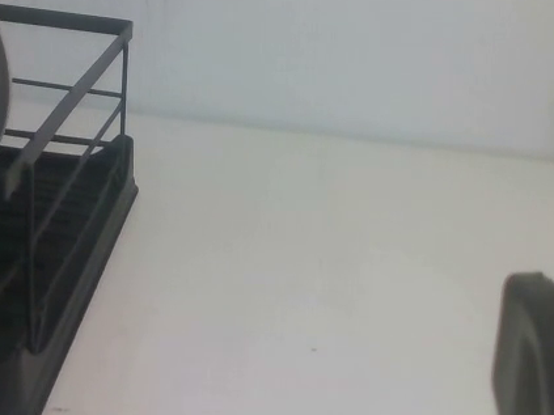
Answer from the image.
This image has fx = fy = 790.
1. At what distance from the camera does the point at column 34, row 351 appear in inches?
14.3
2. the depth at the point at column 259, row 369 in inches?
16.7
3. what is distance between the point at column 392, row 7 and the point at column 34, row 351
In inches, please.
18.3
